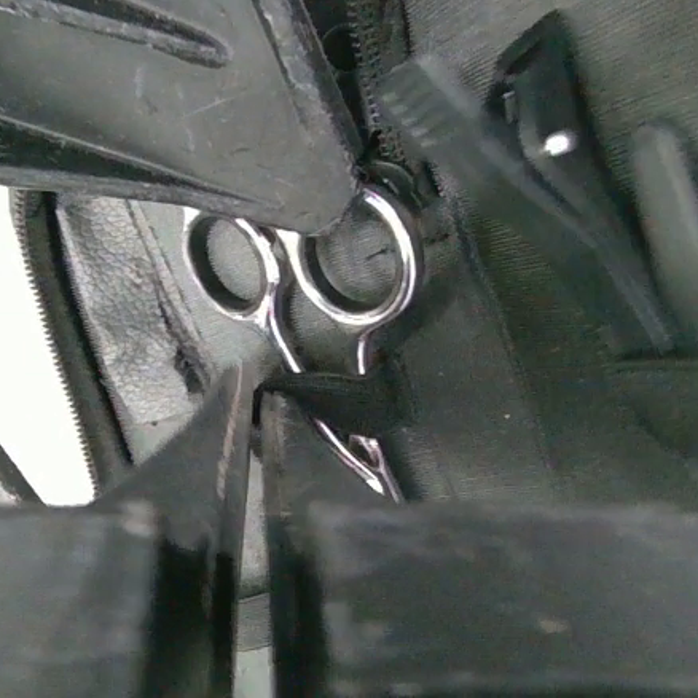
[INFO] forward gripper travel left to the scissors at pixel x=289, y=263 (millimeters): 26
[INFO] the scissors at pixel x=289, y=263 lateral offset from jaws (millimeters; use signs: + is right): 7
